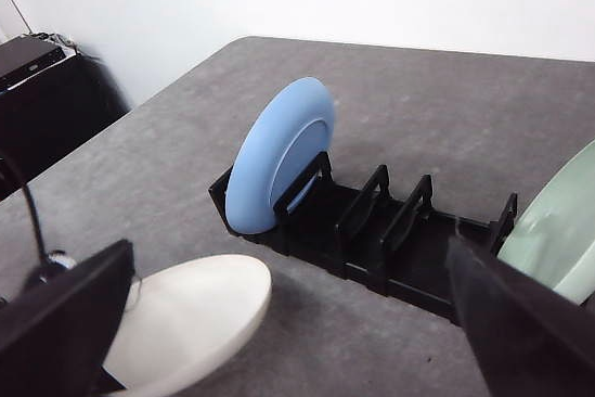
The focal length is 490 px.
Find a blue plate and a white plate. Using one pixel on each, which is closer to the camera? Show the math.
Blue plate: pixel (276, 155), depth ≈ 50.2 cm
White plate: pixel (190, 322), depth ≈ 42.6 cm
Comparison: 42.6 < 50.2
Closer to the camera: white plate
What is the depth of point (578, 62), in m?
0.724
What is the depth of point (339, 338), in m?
0.477
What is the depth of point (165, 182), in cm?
77.7
